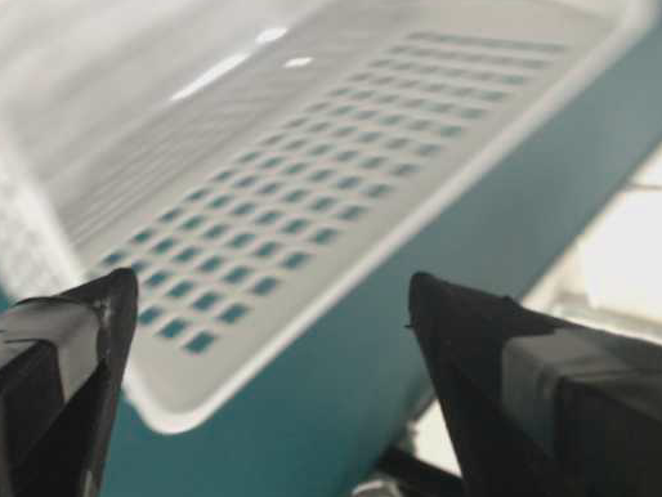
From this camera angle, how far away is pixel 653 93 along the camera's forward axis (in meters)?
0.655

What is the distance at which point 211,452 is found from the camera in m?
0.462

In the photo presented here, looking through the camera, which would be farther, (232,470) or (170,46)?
(232,470)

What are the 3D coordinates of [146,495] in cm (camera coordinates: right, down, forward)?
(-9.9, 13.3, 43.9)

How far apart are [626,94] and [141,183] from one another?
1.357 ft

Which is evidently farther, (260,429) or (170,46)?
(260,429)

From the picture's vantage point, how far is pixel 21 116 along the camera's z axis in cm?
32.8

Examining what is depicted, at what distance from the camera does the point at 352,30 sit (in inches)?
16.45

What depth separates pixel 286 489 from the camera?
51.5cm

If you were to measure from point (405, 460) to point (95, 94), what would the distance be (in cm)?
35.4

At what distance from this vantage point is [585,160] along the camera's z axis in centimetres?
61.4

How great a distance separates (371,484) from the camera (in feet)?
1.908

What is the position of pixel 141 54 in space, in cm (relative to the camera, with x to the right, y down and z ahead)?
(-8.3, -8.5, 35.7)

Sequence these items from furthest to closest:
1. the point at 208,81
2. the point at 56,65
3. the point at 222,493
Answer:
1. the point at 222,493
2. the point at 208,81
3. the point at 56,65

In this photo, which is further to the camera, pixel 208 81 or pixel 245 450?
pixel 245 450

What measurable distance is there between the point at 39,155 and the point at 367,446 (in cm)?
31.4

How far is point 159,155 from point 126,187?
0.072 feet

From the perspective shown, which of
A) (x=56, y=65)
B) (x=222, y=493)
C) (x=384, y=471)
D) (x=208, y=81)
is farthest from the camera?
(x=384, y=471)

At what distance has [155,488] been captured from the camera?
1.450ft

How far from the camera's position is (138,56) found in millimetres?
357

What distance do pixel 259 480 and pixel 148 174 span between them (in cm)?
22.0

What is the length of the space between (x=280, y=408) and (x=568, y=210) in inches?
10.70

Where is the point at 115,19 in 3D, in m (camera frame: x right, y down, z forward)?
(-0.090, -0.095, 0.340)
